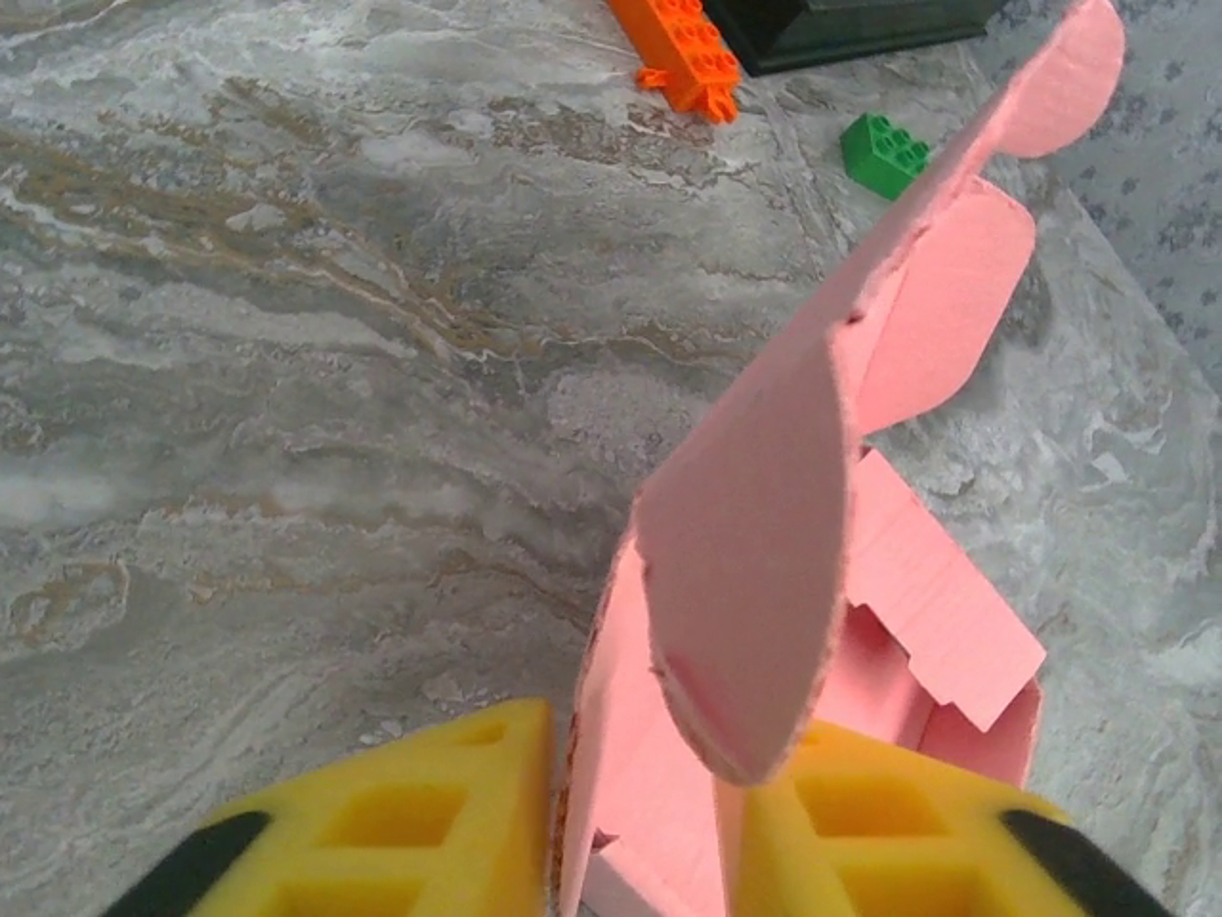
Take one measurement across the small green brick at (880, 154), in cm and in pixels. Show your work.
True span: about 3.8 cm
Opposite edges: (861, 185), (898, 127)
Span in the image = sqrt((898 - 861)^2 + (185 - 127)^2) = 69 px
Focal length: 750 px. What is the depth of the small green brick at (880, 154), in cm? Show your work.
Depth = focal length * true span / span in the image = 750 * 3.8 / 69 = 41.3 cm
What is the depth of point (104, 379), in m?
0.178
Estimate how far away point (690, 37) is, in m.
0.329
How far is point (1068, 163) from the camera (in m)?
0.622
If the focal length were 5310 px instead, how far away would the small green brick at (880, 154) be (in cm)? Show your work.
Depth = focal length * true span / span in the image = 5310 * 3.8 / 69 = 292.4 cm
